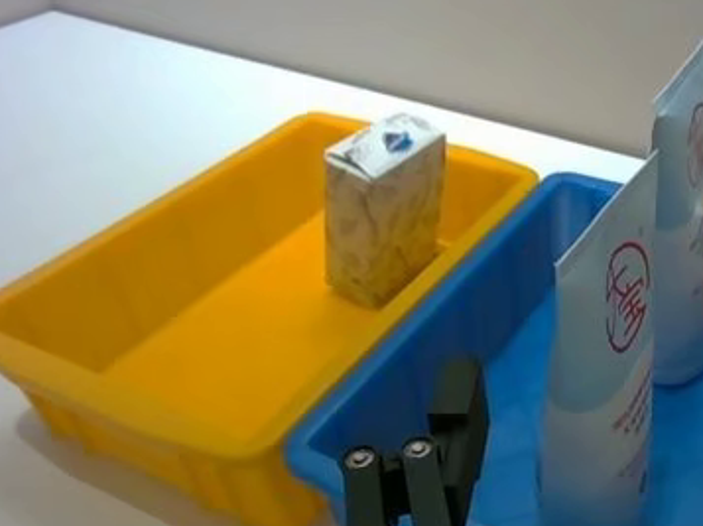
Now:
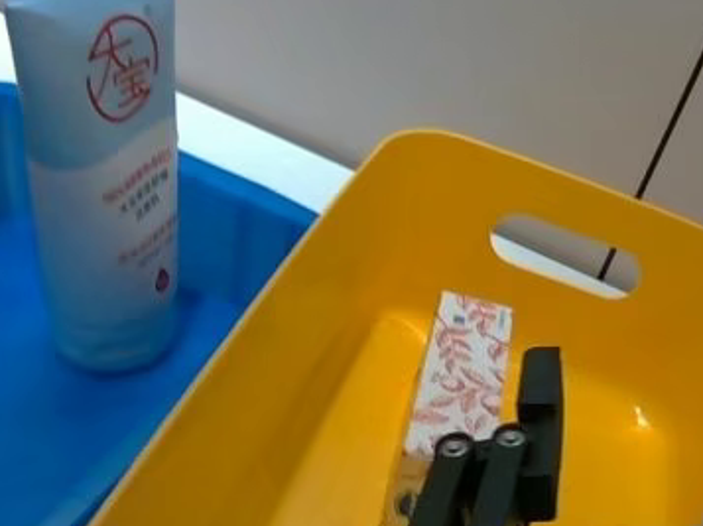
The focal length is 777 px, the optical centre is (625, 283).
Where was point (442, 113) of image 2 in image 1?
out of view
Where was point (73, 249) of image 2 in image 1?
[663, 290]
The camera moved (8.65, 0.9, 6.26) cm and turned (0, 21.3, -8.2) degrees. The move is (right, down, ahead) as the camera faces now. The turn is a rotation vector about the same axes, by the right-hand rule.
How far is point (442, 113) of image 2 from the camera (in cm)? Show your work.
Same point in image 1: out of view, so can't triangulate
Depth by eye ≈ 50.2 cm
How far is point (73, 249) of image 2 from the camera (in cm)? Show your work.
Same point in image 1: (663, 290)
Lens distortion: too large to triangulate
Depth by eye ≈ 28.1 cm
